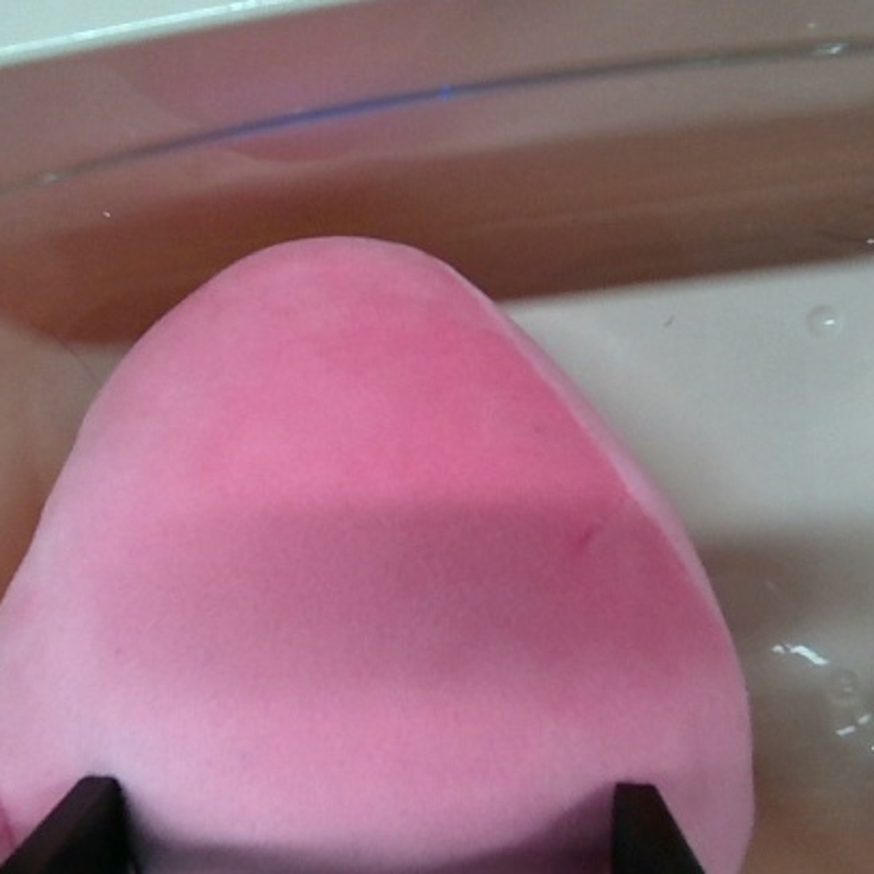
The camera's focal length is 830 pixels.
The distance from the camera to the hot-pink toy at pixel column 353, row 593 comes out to 143 millimeters.
Laterally, the hot-pink toy at pixel column 353, row 593 lies away from the gripper tips by 3 millimeters to the left.
On the wrist cam picture, the hot-pink toy at pixel column 353, row 593 is away from where the fingers aim, vertically, by 46 millimeters up.
